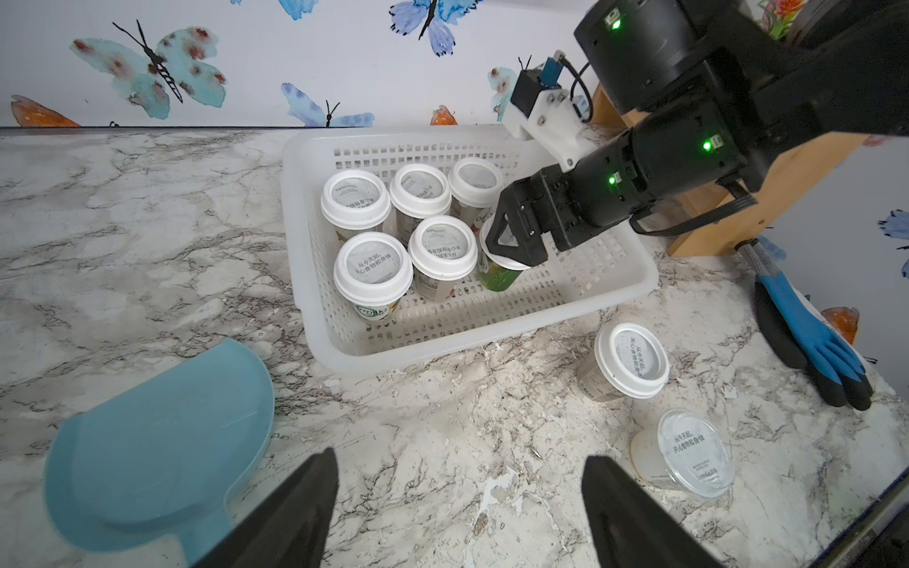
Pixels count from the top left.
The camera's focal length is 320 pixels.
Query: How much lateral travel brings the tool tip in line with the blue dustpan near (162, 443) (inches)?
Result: left: 10 inches
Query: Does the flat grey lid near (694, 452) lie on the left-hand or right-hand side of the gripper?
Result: right
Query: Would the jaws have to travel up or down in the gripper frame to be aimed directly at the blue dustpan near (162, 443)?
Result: down
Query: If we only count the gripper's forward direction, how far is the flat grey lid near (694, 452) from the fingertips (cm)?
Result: approx. 14 centimetres
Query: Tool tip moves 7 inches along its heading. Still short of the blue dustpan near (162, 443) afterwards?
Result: nope
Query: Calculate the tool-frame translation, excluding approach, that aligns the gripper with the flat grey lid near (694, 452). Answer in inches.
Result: right: 9 inches, down: 7 inches
